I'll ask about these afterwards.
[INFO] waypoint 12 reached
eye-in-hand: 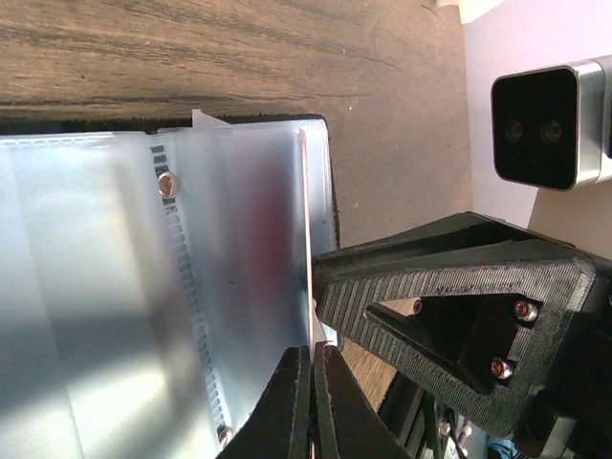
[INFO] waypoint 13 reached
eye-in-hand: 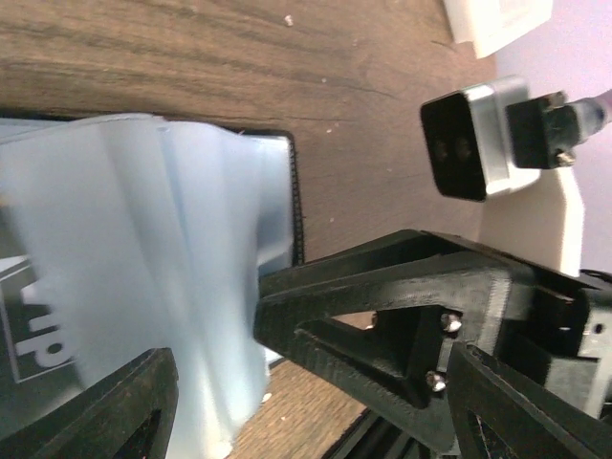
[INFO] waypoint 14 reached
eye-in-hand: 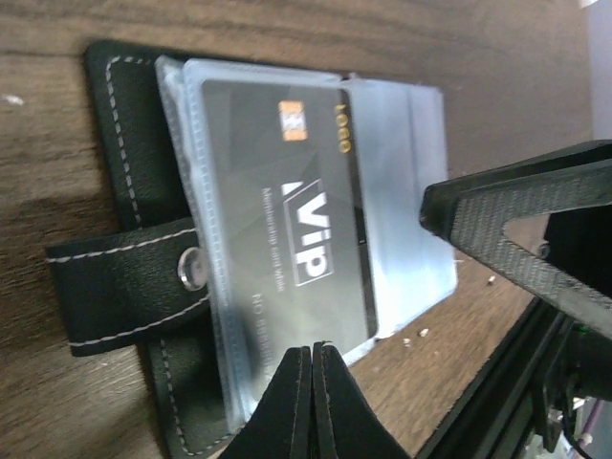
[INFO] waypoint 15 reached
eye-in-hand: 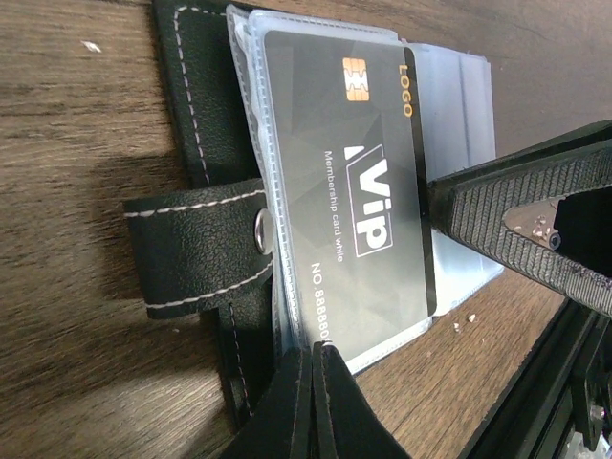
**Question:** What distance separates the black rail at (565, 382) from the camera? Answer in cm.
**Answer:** From where the picture was taken, the black rail at (565, 382) is about 28.0 cm away.

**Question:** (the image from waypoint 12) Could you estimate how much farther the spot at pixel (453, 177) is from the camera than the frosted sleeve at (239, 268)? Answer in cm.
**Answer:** The distance from the camera to the spot at pixel (453, 177) exceeds that to the frosted sleeve at (239, 268) by 32.4 cm.

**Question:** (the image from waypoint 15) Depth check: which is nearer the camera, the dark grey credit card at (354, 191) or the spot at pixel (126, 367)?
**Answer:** For the dark grey credit card at (354, 191) versus the spot at pixel (126, 367), closer to the camera is the spot at pixel (126, 367).

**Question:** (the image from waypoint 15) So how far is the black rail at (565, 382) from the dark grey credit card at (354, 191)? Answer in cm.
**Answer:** The direct distance between the black rail at (565, 382) and the dark grey credit card at (354, 191) works out to 28.4 cm.

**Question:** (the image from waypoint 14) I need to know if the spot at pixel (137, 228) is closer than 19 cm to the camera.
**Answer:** yes

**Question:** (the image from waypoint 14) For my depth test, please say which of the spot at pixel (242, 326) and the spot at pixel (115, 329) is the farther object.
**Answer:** Between the spot at pixel (242, 326) and the spot at pixel (115, 329), the one lying at greater depth is the spot at pixel (242, 326).

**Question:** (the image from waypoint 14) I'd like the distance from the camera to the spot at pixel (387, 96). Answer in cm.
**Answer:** The distance from the camera to the spot at pixel (387, 96) comes out to 14.0 cm.

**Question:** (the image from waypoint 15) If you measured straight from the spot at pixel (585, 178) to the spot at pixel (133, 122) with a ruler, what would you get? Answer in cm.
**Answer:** The vector from the spot at pixel (585, 178) to the spot at pixel (133, 122) has a length of 11.0 cm.

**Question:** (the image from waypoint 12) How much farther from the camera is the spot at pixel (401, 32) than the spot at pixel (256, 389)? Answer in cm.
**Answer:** The additional distance from the camera to the spot at pixel (401, 32), beyond the spot at pixel (256, 389), is 15.8 cm.

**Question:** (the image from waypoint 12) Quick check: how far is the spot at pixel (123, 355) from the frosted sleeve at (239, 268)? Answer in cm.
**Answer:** The frosted sleeve at (239, 268) lies at a distance from the spot at pixel (123, 355) of about 3.8 cm.

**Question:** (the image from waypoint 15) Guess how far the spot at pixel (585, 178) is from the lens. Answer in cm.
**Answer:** The camera is separated from the spot at pixel (585, 178) by 9.6 cm.

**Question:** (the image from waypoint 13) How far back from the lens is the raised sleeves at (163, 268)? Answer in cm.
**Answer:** Judging by eye, the raised sleeves at (163, 268) are 11.0 cm from the camera.

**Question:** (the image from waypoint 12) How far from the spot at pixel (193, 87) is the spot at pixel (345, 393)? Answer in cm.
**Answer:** Measured in 3D, the distance from the spot at pixel (345, 393) to the spot at pixel (193, 87) is 8.7 cm.

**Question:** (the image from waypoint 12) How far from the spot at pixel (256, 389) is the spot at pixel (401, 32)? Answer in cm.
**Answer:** A string stretched from the spot at pixel (401, 32) to the spot at pixel (256, 389) would measure 25.9 cm.

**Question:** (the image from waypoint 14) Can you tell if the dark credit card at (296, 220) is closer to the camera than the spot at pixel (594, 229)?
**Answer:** yes

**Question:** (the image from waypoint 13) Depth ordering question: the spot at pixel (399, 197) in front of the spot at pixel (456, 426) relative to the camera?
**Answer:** no

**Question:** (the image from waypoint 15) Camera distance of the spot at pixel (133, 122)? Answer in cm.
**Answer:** The distance from the camera to the spot at pixel (133, 122) is 7.6 cm.

